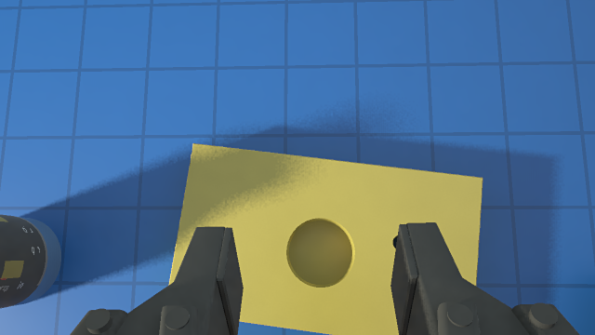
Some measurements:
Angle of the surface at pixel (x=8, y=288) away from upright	0 degrees
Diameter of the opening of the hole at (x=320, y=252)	4 centimetres
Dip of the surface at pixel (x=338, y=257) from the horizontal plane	0 degrees
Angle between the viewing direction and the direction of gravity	11 degrees
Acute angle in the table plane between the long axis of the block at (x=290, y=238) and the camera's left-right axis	7 degrees
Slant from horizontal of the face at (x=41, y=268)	90 degrees
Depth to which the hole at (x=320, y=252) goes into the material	2 centimetres
